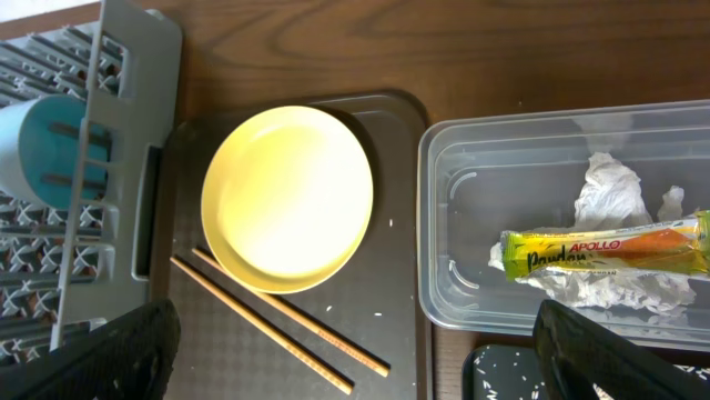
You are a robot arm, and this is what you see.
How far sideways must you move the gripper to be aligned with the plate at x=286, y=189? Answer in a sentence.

The left-right offset of the plate at x=286, y=189 with respect to the end effector is 7 centimeters left.

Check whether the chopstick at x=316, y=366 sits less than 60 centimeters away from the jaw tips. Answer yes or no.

Yes.

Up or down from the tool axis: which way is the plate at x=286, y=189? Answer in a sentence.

For pointing at the plate at x=286, y=189, the required vertical shift in the gripper frame is down.

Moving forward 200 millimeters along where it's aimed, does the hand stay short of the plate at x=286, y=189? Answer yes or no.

Yes.

